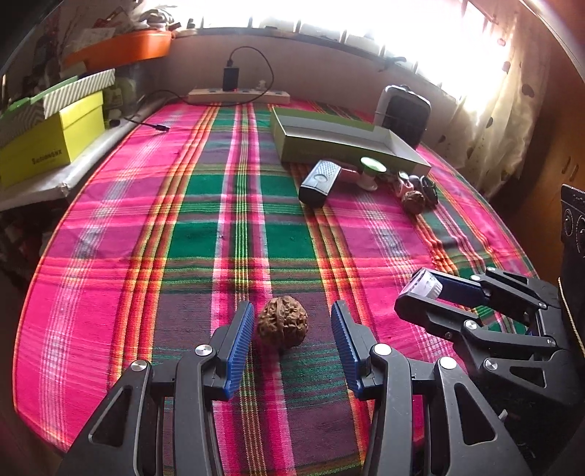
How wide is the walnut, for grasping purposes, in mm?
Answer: 27
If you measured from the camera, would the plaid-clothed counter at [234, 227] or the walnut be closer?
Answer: walnut
